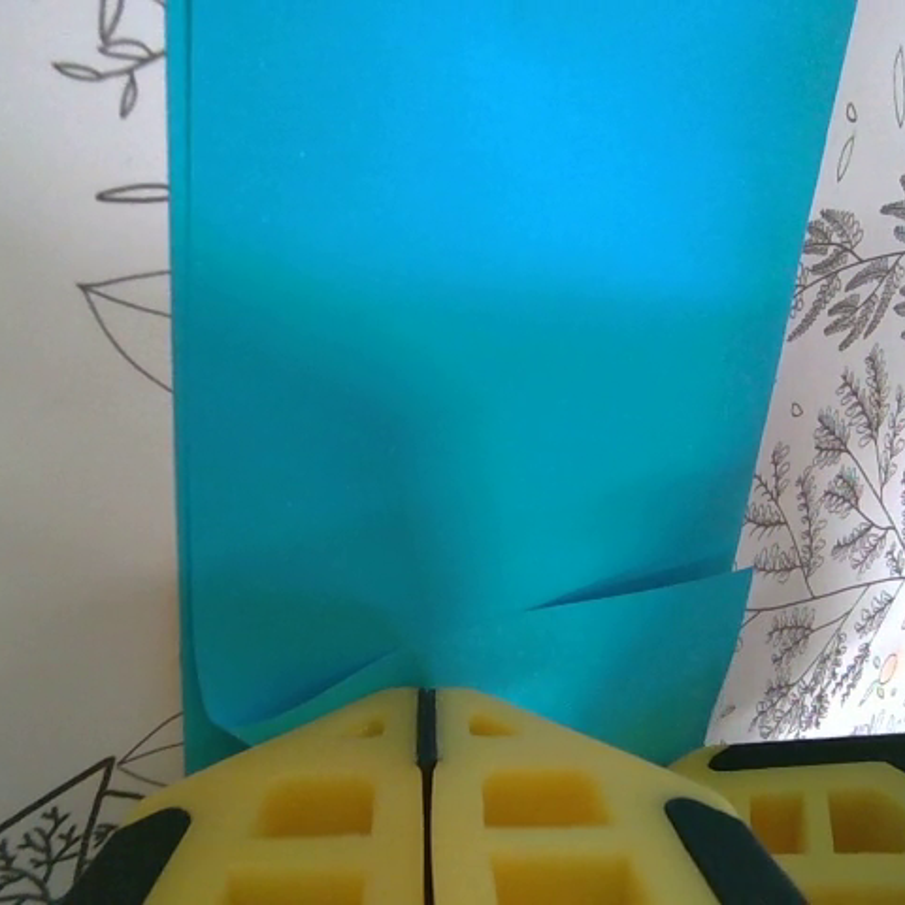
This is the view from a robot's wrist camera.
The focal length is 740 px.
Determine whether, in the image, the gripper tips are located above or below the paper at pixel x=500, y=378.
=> below
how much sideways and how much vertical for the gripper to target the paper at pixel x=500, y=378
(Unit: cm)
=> right 0.9 and up 4.1
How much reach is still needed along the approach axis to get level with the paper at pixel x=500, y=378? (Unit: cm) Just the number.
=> 1.5
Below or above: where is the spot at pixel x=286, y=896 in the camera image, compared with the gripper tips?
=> below
